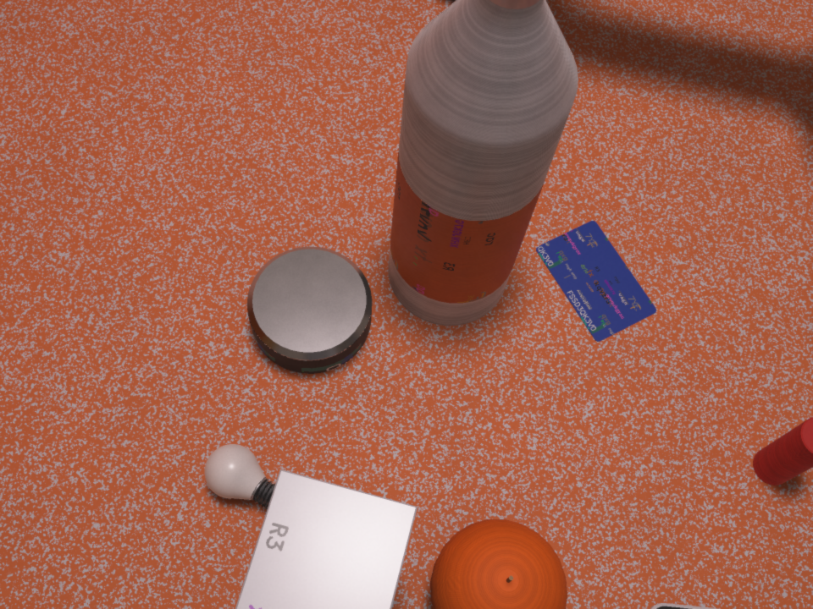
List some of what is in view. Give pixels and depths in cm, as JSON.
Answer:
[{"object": "can", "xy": [310, 309], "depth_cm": 63.0}]

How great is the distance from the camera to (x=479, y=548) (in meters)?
0.538

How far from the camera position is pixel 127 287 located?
0.667 meters

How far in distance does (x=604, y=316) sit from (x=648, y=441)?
0.095 m

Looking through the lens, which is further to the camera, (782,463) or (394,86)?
(394,86)

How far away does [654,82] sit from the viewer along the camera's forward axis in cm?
76.8

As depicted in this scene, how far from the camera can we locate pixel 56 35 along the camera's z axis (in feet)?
2.467

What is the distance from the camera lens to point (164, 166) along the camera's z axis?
709 mm

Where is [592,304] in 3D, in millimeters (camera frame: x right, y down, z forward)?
(136, 0, 682)

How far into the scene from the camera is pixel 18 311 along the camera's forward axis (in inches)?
25.77

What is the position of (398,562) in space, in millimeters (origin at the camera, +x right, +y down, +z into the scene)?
(-4, 117, 422)

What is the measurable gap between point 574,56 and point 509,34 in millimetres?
373

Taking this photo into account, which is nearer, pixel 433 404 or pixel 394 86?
pixel 433 404

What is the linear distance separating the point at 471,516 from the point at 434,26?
31.9 centimetres

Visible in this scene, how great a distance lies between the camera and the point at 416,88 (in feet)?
1.520

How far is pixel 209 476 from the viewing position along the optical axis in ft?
1.929

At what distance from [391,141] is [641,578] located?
1.209 feet

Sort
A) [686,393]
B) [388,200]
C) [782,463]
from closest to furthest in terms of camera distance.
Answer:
[782,463], [686,393], [388,200]
